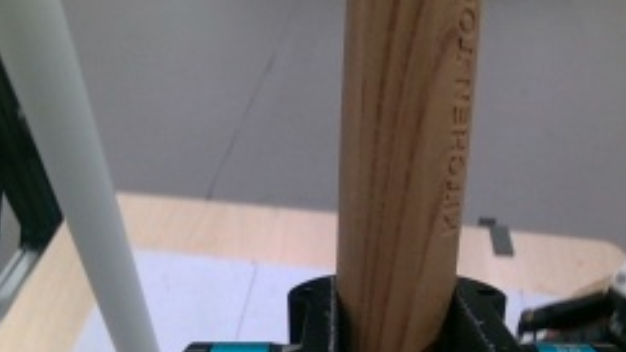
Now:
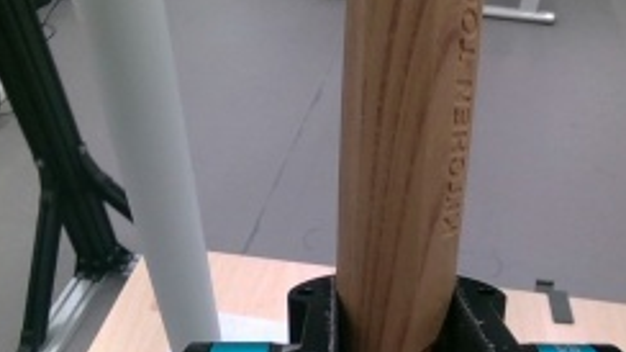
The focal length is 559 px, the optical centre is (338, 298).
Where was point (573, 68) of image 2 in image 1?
[525, 36]
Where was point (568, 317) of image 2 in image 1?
[508, 249]
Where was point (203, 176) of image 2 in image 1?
[154, 145]
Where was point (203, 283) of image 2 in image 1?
[79, 121]
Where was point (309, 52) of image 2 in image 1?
[260, 21]
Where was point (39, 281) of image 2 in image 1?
out of view
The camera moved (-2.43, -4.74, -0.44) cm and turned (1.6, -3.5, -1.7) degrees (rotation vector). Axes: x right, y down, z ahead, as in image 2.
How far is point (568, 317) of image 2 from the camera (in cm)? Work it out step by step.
Match in image 1: (508, 249)
Lens distortion: small
Without the rotation = (508, 249) rotated by (-1.6, 3.5, 1.7) degrees = (547, 270)
Parallax in y = 270 - 317 = -47 px
Pixels from centre = 270 - 298 = -28 px
Depth = (focal length * move down - pixels from centre * move ahead) / parallax = (559 * (-4.74) - (-28) * (-0.44)) / (-47) = (-2649.66 - 12.32) / (-47) = -2661.98 / (-47) = 56.6 cm
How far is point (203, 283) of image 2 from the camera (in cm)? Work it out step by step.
Match in image 1: (79, 121)
Lens distortion: small
Without the rotation = (79, 121) rotated by (-1.6, 3.5, 1.7) degrees = (126, 135)
Parallax in y = 135 - 283 = -148 px
Pixels from centre = 135 - 298 = -163 px
Depth = (focal length * move down - pixels from centre * move ahead) / parallax = (559 * (-4.74) - (-163) * (-0.44)) / (-148) = (-2649.66 - 71.72) / (-148) = -2721.38 / (-148) = 18.4 cm
